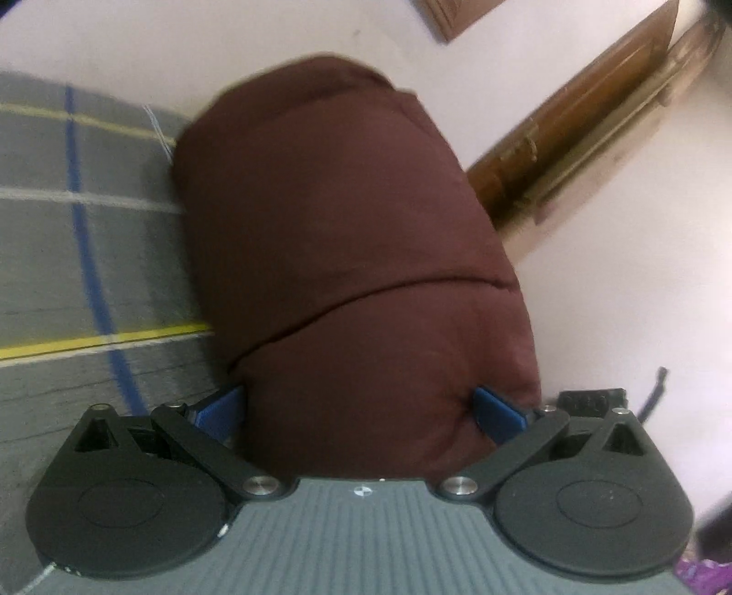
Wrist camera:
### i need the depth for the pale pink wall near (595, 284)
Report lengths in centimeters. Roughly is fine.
149

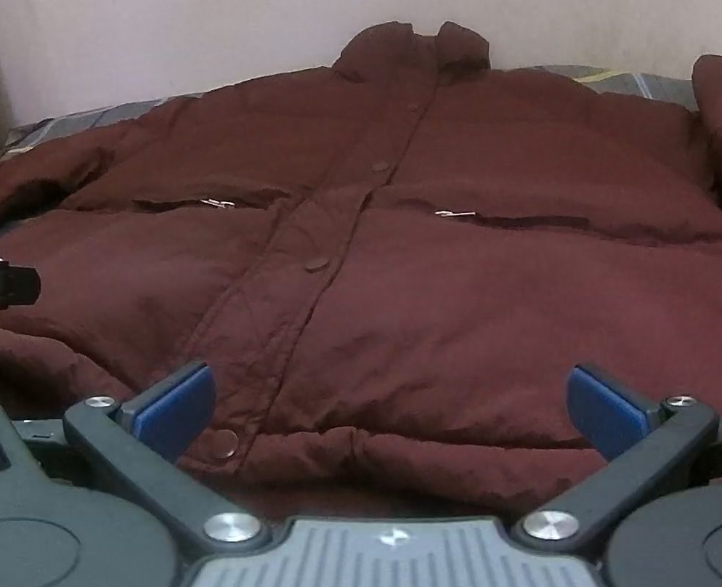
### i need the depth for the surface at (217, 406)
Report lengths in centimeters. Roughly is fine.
23

